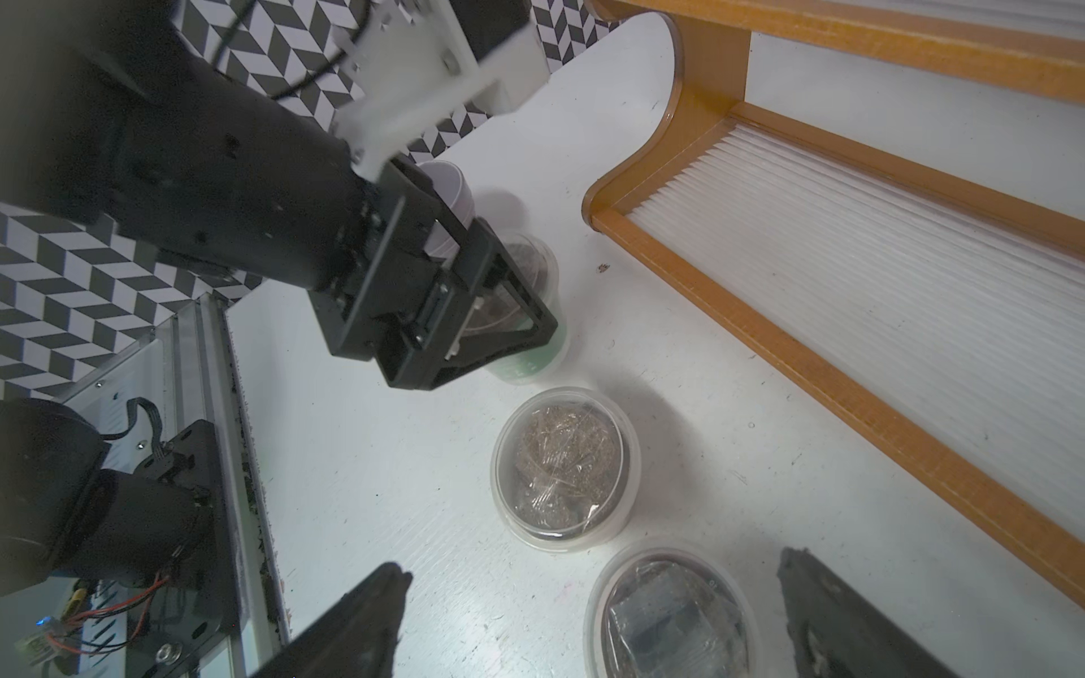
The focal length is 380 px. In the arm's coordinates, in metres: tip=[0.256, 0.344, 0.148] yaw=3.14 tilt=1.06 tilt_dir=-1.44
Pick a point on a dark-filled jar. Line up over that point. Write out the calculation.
Dark-filled jar: at (670, 616)
Spot straight below the gripper: (616, 593)
Offset right in the image: about 0.021 m
Offset up in the image: about -0.008 m
Image right, in the arm's axes = (cos(yaw), sin(yaw)) = (cos(3.14), sin(3.14)) = (-1.000, 0.002)
Image up, in the arm's axes = (-sin(yaw), cos(yaw)) = (-0.002, -1.000)
Move = offset right * image right + offset up * image up = 0.021 * (-1.000, 0.002) + (-0.008) * (-0.002, -1.000) = (-0.021, 0.008) m
Goal = tip + move = (0.256, 0.344) + (-0.021, 0.008) = (0.235, 0.352) m
Distance to move = sqrt((-0.021)^2 + 0.008^2) = 0.022 m
Lined up to begin with (within 0.02 m)? 0.022 >= 0.02, so no
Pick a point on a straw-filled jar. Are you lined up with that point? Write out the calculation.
Straw-filled jar: at (564, 468)
Spot straight below the gripper: (616, 593)
Offset right in the image: about -0.022 m
Offset up in the image: about 0.051 m
Image right, in the arm's axes = (cos(yaw), sin(yaw)) = (cos(3.14), sin(3.14)) = (-1.000, 0.002)
Image up, in the arm's axes = (-sin(yaw), cos(yaw)) = (-0.002, -1.000)
Move = offset right * image right + offset up * image up = -0.022 * (-1.000, 0.002) + 0.051 * (-0.002, -1.000) = (0.022, -0.051) m
Goal = tip + move = (0.256, 0.344) + (0.022, -0.051) = (0.278, 0.293) m
Distance to move = sqrt(0.022^2 + (-0.051)^2) = 0.056 m
Lined up (within 0.02 m)? 0.056 >= 0.02, so no
